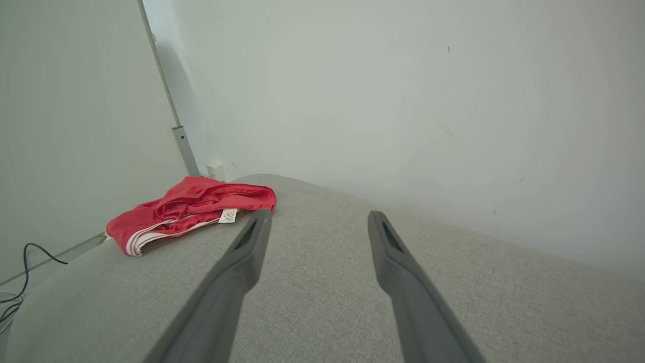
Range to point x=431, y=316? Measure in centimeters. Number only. 6.6
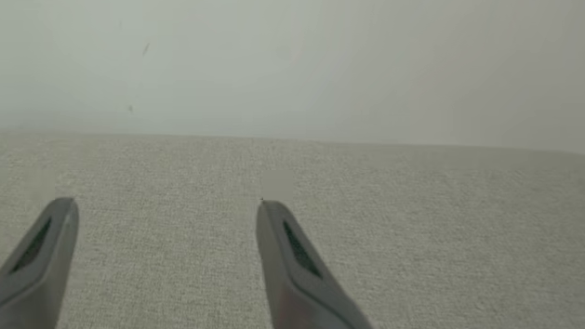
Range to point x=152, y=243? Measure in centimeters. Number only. 25.7
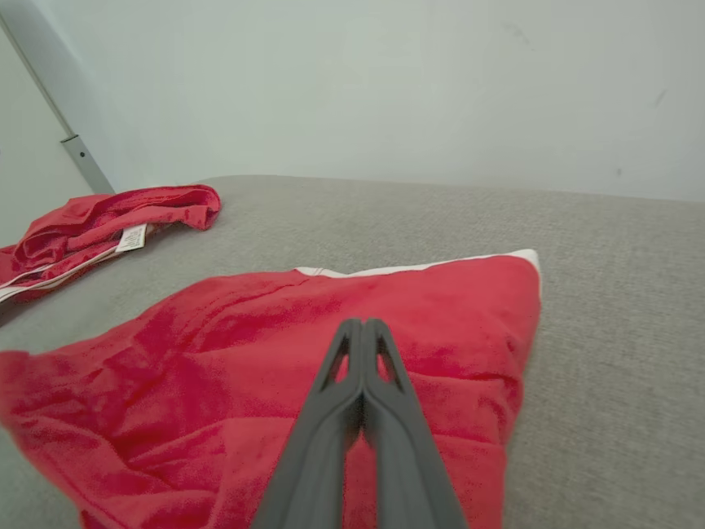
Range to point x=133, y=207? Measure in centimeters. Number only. 43.3
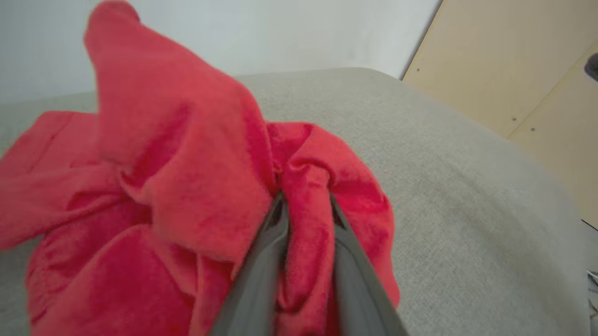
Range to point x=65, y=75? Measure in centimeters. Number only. 37.3
